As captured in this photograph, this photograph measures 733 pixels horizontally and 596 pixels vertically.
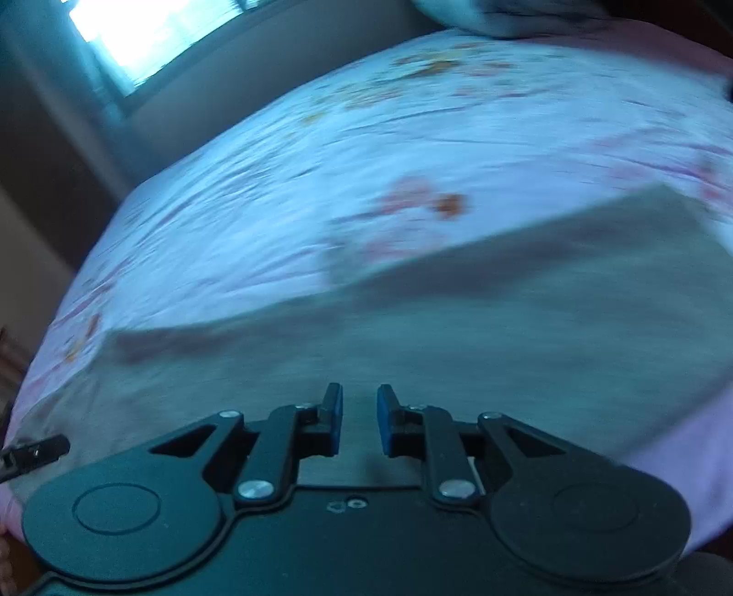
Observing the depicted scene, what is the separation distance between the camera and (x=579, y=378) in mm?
139

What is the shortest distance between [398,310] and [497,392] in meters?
0.085

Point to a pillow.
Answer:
[495, 18]

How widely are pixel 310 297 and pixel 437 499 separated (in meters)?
0.214

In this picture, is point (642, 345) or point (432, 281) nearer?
point (642, 345)

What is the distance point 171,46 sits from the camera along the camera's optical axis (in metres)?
1.268

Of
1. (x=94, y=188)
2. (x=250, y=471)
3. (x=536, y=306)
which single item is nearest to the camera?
(x=250, y=471)

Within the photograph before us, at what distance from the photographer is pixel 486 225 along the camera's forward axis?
9.07 inches

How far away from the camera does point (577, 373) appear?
0.141 metres

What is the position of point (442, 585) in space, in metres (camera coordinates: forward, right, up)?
(0.034, 0.012, -0.038)

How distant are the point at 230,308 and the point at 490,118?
360 mm

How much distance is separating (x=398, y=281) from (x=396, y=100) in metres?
0.417

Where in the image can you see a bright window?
(133, 32)

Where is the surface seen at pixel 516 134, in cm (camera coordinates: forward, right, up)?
(29.4, 16.5, 18.5)

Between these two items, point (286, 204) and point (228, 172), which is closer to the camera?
point (286, 204)

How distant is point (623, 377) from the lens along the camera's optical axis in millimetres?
126

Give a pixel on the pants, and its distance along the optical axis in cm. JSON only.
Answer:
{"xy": [504, 321], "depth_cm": 17.9}

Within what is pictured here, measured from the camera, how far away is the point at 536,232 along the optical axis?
201 millimetres

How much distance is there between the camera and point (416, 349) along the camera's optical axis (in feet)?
0.637

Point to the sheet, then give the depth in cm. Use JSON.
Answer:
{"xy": [320, 160], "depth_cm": 43.8}

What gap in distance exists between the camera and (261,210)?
416 mm
